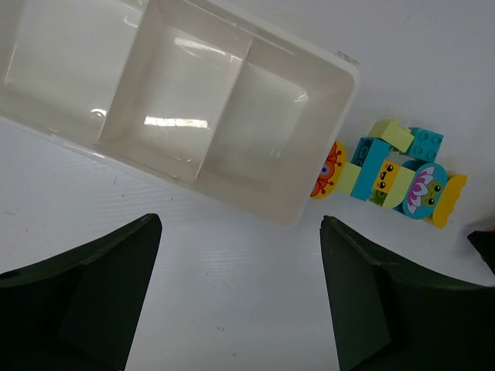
Looking at this frame, how far are the fingertips from the wider container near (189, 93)? In centimeters, please. No need to be exact.
20
